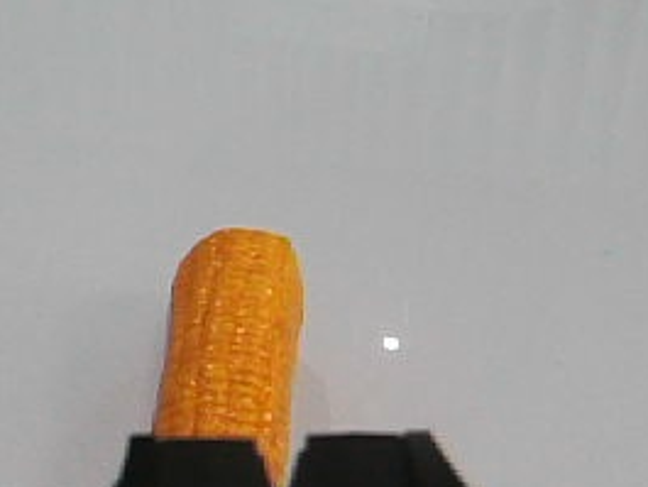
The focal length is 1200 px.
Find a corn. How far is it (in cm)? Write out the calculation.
Pixel: (228, 334)
Edges: (168, 349), (299, 366)
Apparent span = sqrt((299 - 168)^2 + (366 - 349)^2) = 132 px
Actual span: about 3.9 cm
Distance from the camera = focal length * actual span / apparent span = 1200 * 3.9 / 132 = 35.5 cm
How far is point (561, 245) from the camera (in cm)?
49.2
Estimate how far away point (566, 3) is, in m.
0.748
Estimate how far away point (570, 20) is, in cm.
72.2
